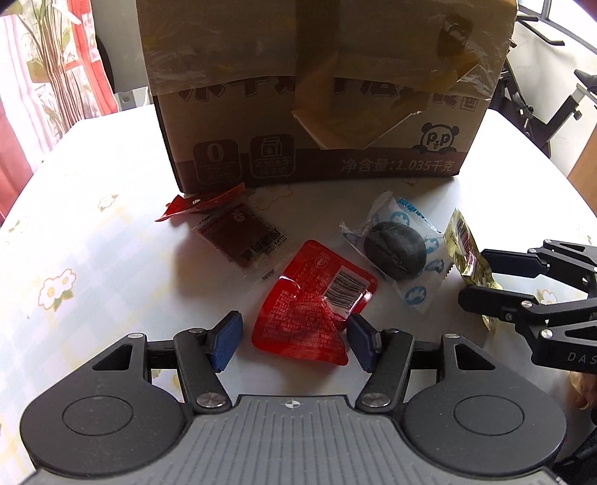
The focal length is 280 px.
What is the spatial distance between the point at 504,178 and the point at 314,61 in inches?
11.76

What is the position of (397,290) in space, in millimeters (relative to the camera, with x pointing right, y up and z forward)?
(72, -26, 182)

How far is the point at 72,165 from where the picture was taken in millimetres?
278

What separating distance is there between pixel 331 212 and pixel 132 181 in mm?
203

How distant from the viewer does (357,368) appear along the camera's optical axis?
151mm

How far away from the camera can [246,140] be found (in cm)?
19.9

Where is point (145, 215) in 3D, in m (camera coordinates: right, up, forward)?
(-0.129, 0.033, 0.220)

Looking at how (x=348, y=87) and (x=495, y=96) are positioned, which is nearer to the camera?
(x=348, y=87)

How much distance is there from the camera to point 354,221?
0.727ft

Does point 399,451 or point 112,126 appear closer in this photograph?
point 399,451

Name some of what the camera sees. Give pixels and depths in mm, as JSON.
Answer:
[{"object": "red packet", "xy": [312, 304], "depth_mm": 160}, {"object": "table", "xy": [93, 243], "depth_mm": 200}, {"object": "brown packet", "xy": [239, 239], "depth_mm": 206}, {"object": "cardboard box", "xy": [321, 112], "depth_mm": 166}]

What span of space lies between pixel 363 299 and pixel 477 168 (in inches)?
10.27

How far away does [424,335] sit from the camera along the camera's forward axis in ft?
0.535

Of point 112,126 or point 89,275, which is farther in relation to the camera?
point 112,126

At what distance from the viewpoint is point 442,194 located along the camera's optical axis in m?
0.250

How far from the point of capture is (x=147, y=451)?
0.039 meters

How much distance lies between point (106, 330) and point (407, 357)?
7.17 inches

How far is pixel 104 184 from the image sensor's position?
248mm
